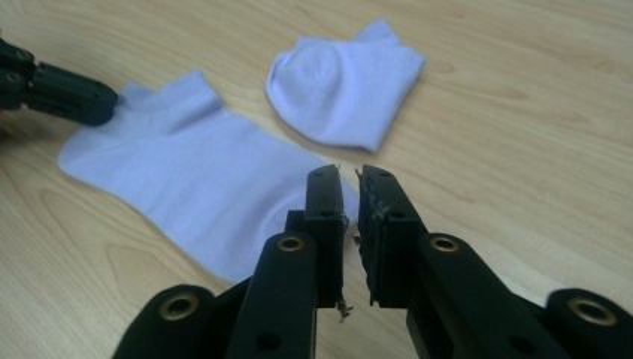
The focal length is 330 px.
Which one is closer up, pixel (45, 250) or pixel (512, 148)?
Pixel (45, 250) is closer.

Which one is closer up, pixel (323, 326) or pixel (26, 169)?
Pixel (323, 326) is closer.

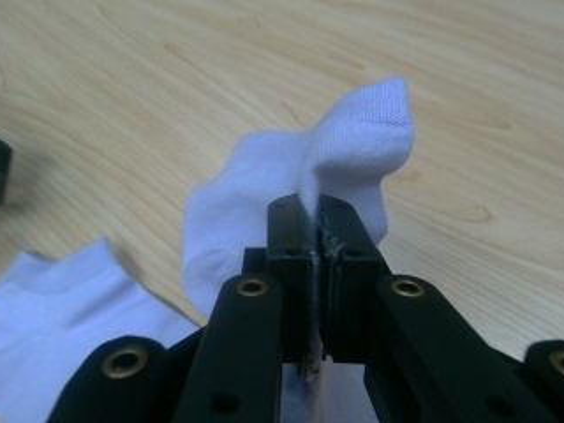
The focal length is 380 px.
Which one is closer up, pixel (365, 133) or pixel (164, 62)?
Pixel (365, 133) is closer.

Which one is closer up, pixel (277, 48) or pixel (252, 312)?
Pixel (252, 312) is closer.

